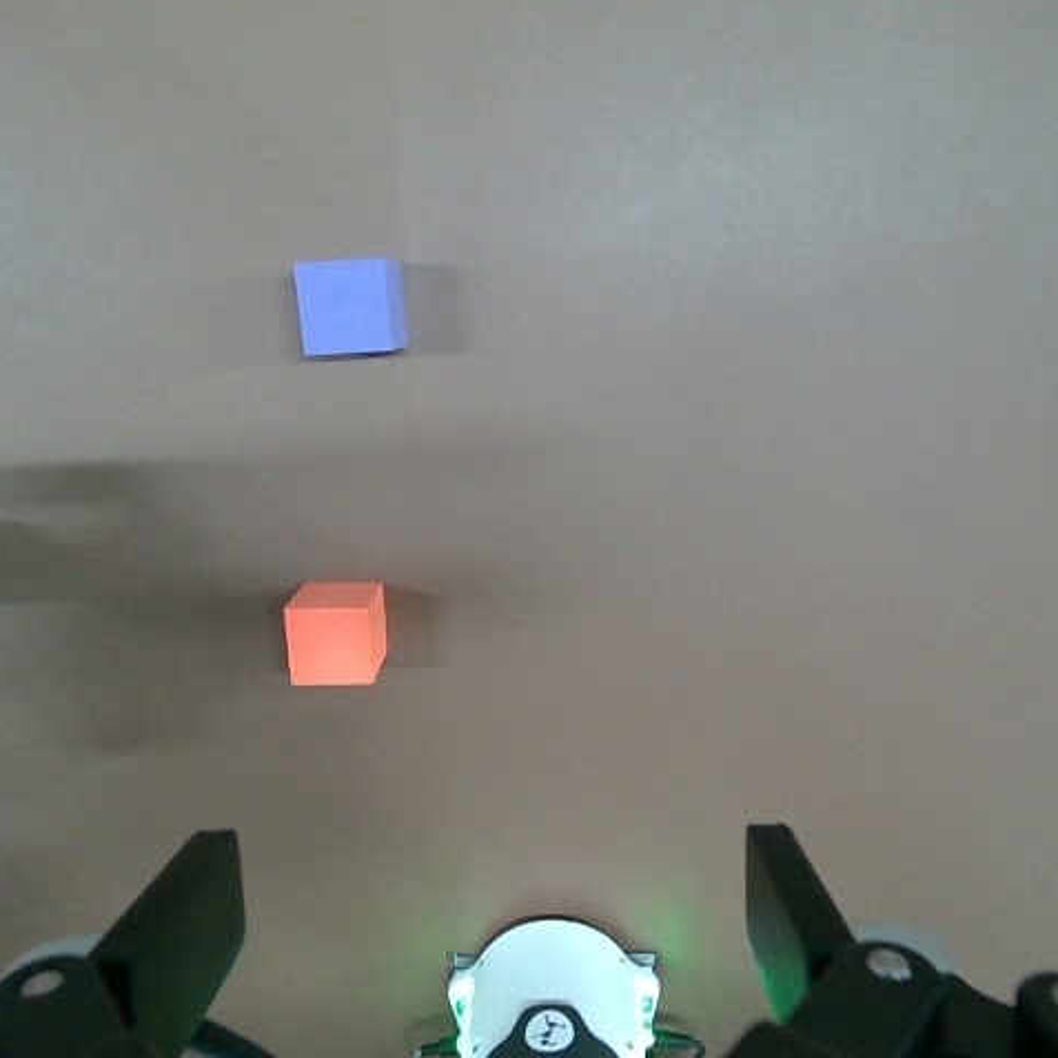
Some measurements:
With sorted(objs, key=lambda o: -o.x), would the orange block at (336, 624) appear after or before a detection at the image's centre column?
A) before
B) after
B)
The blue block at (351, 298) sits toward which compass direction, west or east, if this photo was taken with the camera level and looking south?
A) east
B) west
A)
